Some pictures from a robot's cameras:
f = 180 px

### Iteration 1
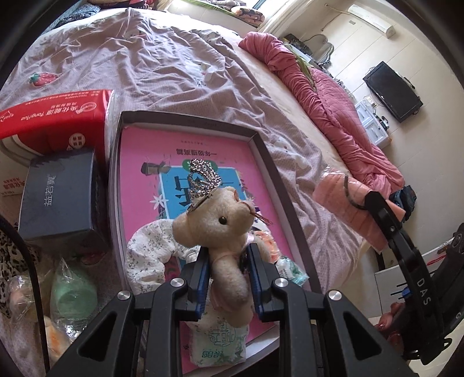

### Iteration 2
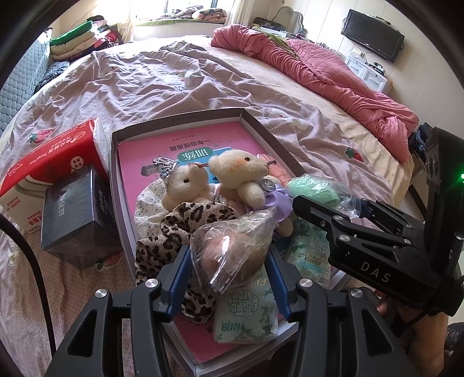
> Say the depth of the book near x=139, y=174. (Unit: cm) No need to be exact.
20 cm
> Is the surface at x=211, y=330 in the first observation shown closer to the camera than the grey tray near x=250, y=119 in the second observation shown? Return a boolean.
true
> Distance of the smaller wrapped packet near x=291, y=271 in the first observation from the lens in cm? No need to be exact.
20 cm
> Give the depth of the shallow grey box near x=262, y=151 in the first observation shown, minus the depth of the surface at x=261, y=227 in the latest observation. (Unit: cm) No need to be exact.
18 cm
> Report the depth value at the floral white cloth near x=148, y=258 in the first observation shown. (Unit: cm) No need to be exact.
13 cm
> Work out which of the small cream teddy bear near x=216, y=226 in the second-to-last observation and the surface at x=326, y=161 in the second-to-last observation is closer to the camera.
the small cream teddy bear near x=216, y=226 in the second-to-last observation
